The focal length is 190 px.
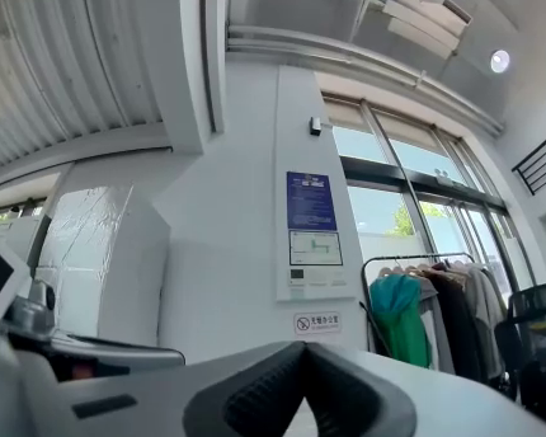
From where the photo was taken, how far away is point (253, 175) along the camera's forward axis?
1.300 metres

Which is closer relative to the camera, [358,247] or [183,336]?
[183,336]

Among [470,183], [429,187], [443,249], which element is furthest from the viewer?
[470,183]

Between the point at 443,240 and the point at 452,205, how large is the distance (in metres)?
0.720

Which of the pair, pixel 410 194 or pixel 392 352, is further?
pixel 410 194

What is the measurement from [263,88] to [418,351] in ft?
8.757

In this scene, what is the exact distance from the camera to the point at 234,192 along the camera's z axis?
1.218m

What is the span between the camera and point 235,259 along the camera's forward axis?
992 mm

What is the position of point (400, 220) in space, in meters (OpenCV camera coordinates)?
(1.280, -0.013, 1.681)

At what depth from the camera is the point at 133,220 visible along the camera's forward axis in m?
0.645

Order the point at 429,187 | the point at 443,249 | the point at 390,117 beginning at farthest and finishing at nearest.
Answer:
the point at 390,117 > the point at 429,187 > the point at 443,249

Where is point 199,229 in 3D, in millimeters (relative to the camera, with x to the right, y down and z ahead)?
(-415, 55, 1074)

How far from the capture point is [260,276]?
954 mm

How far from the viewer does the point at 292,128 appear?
1.610 meters

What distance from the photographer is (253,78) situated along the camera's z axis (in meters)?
2.216

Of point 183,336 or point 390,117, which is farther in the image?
point 390,117

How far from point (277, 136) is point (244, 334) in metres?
1.416

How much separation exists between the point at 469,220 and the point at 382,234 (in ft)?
4.887

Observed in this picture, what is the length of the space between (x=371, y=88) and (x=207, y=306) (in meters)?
3.790

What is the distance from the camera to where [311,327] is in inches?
32.50

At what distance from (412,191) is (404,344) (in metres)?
1.618

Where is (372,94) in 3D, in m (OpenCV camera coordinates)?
(1.628, -2.217, 2.821)

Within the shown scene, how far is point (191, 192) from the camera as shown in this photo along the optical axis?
3.955 ft
